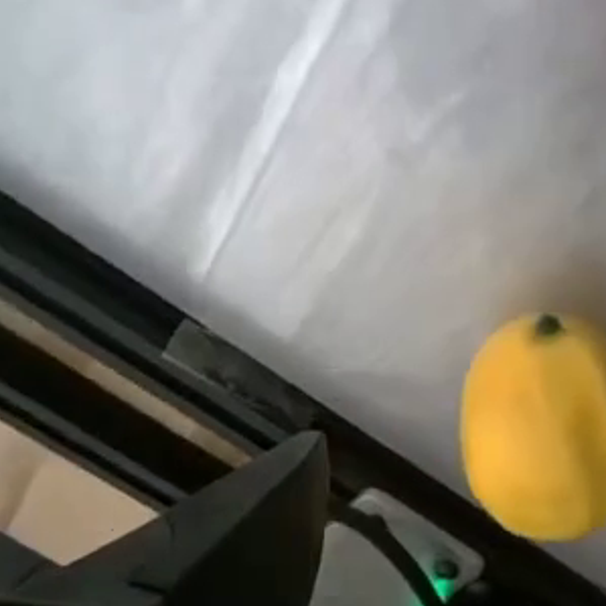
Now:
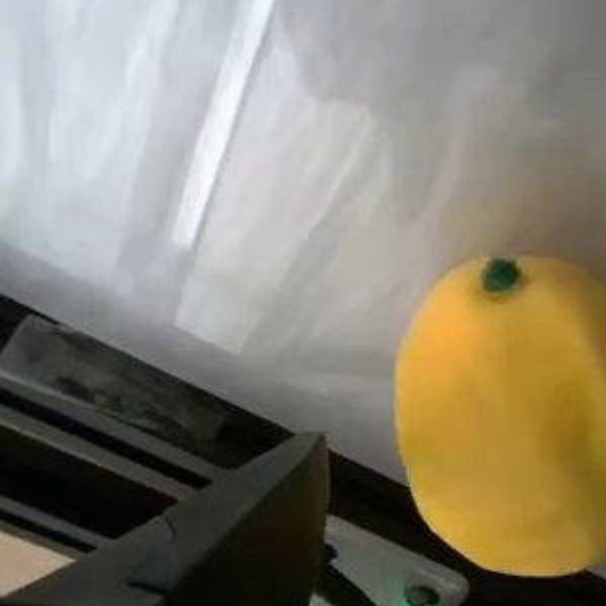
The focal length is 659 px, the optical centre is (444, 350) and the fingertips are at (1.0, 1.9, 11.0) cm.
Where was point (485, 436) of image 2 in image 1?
[522, 428]
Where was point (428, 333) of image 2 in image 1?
[494, 356]
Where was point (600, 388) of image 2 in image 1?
[605, 411]
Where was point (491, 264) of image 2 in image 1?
[542, 317]
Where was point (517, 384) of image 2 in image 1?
[552, 399]
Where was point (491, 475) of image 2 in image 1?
[522, 456]
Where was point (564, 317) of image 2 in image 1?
[587, 359]
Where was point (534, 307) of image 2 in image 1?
[567, 349]
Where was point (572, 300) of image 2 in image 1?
[592, 349]
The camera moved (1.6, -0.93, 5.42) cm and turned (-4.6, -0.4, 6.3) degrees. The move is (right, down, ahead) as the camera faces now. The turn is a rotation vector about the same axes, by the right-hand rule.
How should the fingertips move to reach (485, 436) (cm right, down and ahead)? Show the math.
Same point in image 1: (522, 428)
Lens distortion: small
Without the rotation = (522, 428) rotated by (4.6, 0.4, -6.3) degrees = (531, 366)
Parallax in y = 366 - 436 = -70 px
Pixels from centre = 366 - 350 = 16 px
Depth = (focal length · move down - pixels from centre · move ahead) / parallax = (659 · (-0.93) - 16 · 5.42) / (-70) = (-612.87 - 86.72) / (-70) = -699.59 / (-70) = 10.0 cm
Right of the camera = (x - centre x) · depth / focal length = (485 - 444) · 10.0 / 659 = 0.6 cm
Down from the camera = (y - centre y) · depth / focal length = (436 - 350) · 10.0 / 659 = 1.3 cm
Offset = (right, down, depth) - fingertips = (0.6, 1.3, 10.0) - (1.0, 1.9, 11.0) = (-0.4, -0.6, -1.0) cm
Between the fingers? yes
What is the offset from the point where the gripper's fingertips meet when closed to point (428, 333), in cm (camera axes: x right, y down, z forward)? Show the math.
Same point in image 1: (494, 356)
Lens distortion: small
Without the rotation = (494, 356) rotated by (4.6, 0.4, -6.3) degrees = (496, 297)
Parallax in x = 496 - 428 = 68 px
Pixels from centre = 496 - 444 = 52 px
Depth = (focal length · move right - pixels from centre · move ahead) / parallax = (659 · 1.6 - 52 · 5.42) / 68 = (1054.4 - 281.84) / 68 = 772.56 / 68 = 11.4 cm
Right of the camera = (x - centre x) · depth / focal length = (428 - 444) · 11.4 / 659 = -0.3 cm
Down from the camera = (y - centre y) · depth / focal length = (333 - 350) · 11.4 / 659 = -0.3 cm
Offset = (right, down, depth) - fingertips = (-0.3, -0.3, 11.4) - (1.0, 1.9, 11.0) = (-1.3, -2.2, 0.4) cm
Between the fingers? no
